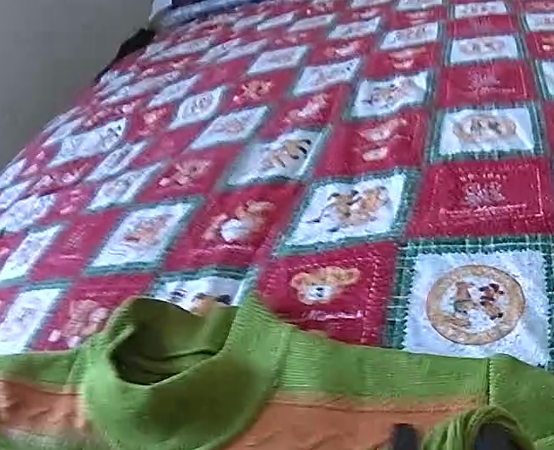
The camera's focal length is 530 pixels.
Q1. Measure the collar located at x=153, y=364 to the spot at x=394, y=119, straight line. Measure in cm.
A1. 28.9 cm

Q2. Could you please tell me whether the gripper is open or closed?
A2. The gripper appears to be partly open, with its two dark tips apart and some green knitted fabric between them.

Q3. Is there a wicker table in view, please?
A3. No, there isn't.

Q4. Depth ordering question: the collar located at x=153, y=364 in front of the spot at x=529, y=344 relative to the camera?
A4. no

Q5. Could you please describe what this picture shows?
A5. A green and orange knitted garment with a high neck lies on a red, white and green checked cover decorated with cartoon-like animals, with dark tips visible at the bottom edge.

